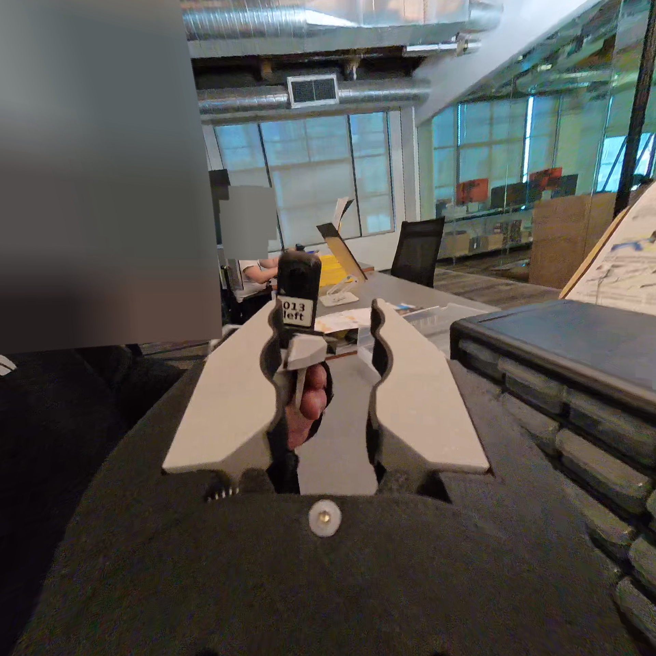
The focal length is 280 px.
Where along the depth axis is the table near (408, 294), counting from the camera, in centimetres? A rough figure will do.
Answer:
124 cm
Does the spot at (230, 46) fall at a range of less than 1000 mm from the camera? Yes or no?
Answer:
no
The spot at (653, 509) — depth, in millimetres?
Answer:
177 mm
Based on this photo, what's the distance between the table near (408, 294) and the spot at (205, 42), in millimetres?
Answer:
3285 mm
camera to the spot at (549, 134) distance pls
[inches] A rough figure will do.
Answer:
177 in
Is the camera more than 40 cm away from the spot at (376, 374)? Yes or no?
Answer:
yes
